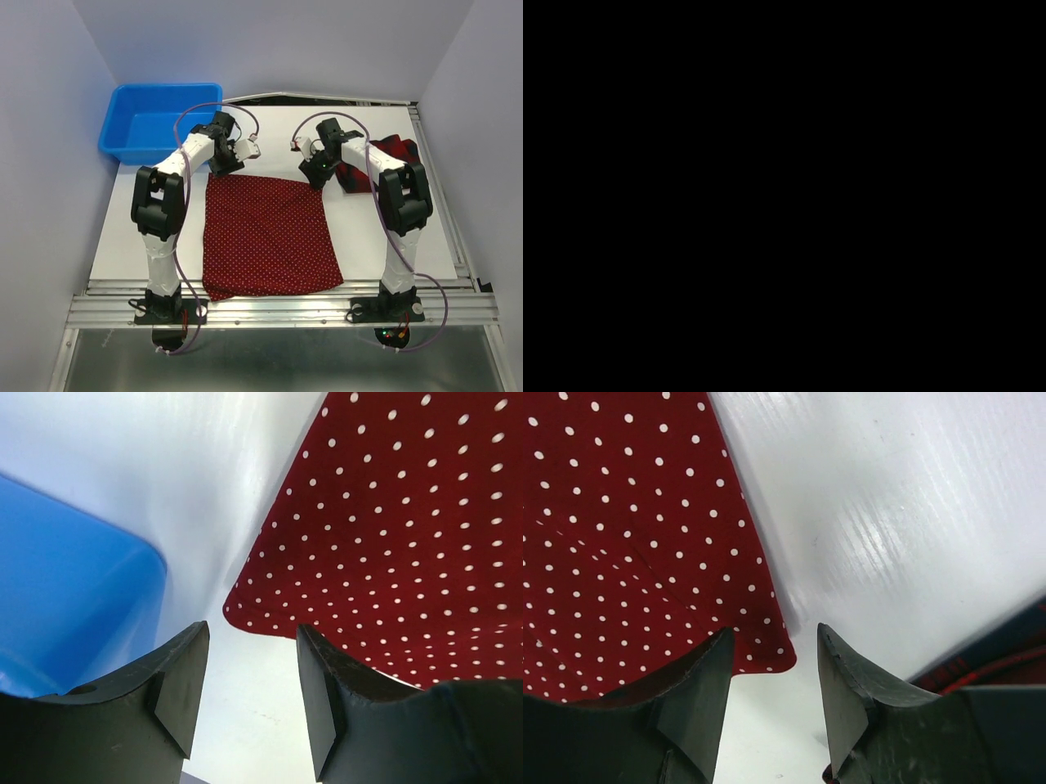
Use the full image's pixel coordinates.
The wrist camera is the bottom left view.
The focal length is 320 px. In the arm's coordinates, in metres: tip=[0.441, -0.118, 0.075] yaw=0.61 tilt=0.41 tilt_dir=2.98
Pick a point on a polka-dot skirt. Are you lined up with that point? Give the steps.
Polka-dot skirt: pixel (392, 514)
Spot straight below the gripper: (279, 570)
Offset right in the image ~ 0.056 m
Offset up in the image ~ 0.041 m
Image right, in the arm's axes = (cos(yaw), sin(yaw)) = (cos(0.61), sin(0.61)) = (0.820, 0.573)
Image up, in the arm's axes = (-sin(yaw), cos(yaw)) = (-0.573, 0.820)
Move = offset right * image right + offset up * image up = 0.056 * (0.820, 0.573) + 0.041 * (-0.573, 0.820) = (0.022, 0.066) m
Target = tip + move = (0.441, -0.118) + (0.022, 0.066) = (0.463, -0.052) m
Length of the move = sqrt(0.022**2 + 0.066**2) = 0.070 m
Lined up (within 0.02 m)? 0.070 >= 0.02, so no
